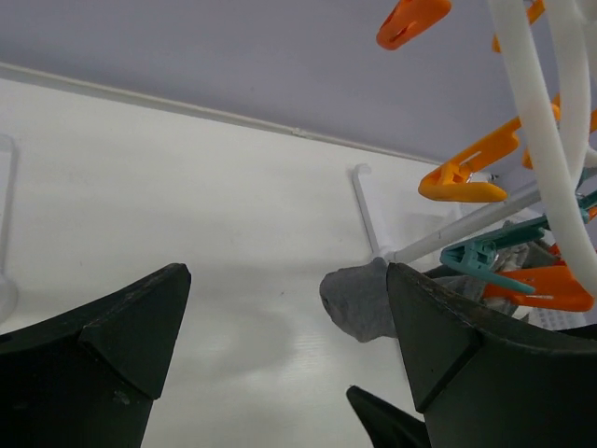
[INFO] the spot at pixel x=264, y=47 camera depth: 50.2 centimetres
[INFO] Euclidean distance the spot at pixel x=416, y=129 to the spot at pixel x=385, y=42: 55.3 centimetres
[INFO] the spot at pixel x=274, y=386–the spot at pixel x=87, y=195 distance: 33.4 centimetres
